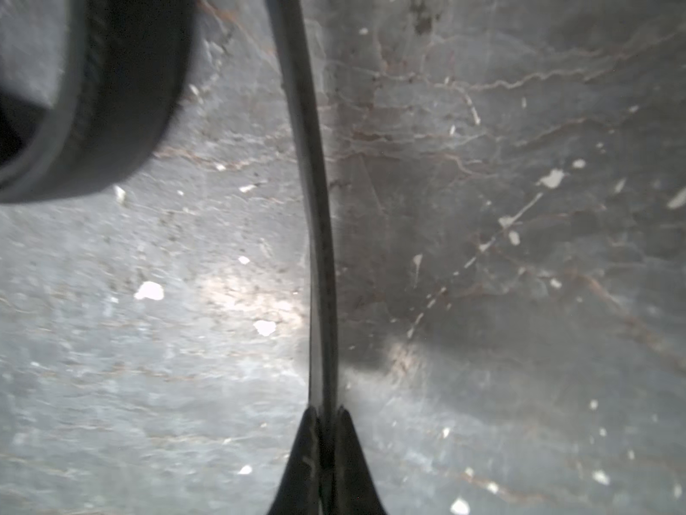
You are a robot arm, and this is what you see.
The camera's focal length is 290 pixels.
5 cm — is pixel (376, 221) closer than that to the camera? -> No
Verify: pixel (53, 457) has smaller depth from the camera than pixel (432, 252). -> No
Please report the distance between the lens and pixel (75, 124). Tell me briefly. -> Looks like 7.5 cm.
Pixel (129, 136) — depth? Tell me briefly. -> Its depth is about 9.2 cm.
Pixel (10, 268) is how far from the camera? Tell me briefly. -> Estimated at 12.3 cm.
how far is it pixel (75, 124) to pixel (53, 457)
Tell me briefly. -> About 17.2 cm apart.
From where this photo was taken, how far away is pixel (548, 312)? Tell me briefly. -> 10.5 cm, roughly.
